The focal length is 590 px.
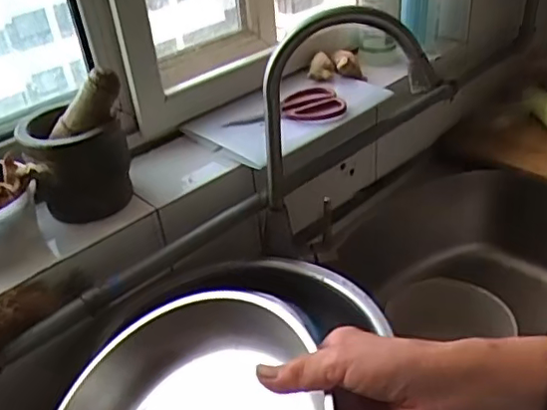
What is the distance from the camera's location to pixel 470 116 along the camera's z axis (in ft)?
3.323

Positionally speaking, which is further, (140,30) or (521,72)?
(521,72)

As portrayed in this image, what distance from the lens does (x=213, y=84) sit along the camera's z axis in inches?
30.38

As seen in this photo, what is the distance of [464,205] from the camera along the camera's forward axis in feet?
3.387

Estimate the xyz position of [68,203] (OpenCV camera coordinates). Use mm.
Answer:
(-215, -2, 626)

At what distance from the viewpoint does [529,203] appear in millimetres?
1033

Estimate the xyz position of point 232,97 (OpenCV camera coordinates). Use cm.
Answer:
(-5.5, -14.6, 80.0)

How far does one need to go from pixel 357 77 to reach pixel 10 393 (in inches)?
23.87

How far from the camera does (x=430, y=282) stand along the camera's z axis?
0.779 metres

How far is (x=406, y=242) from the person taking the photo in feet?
3.404

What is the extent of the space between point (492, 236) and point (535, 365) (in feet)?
2.498

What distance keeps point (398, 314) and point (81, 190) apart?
0.432 meters

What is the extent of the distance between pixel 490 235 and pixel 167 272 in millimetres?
638

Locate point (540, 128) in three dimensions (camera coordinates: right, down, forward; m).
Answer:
(0.454, -0.130, 0.983)

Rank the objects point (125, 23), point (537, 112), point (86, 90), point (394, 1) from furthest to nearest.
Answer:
point (537, 112), point (394, 1), point (125, 23), point (86, 90)

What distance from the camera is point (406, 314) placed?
2.555 feet

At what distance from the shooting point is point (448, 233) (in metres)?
1.051

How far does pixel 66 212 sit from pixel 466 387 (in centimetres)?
45.7

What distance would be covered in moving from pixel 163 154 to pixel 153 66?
0.121 m

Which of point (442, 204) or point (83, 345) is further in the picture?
point (442, 204)

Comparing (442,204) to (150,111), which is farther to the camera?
(442,204)

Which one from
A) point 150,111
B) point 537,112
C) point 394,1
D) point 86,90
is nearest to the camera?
point 86,90

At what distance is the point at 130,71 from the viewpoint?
0.716 meters
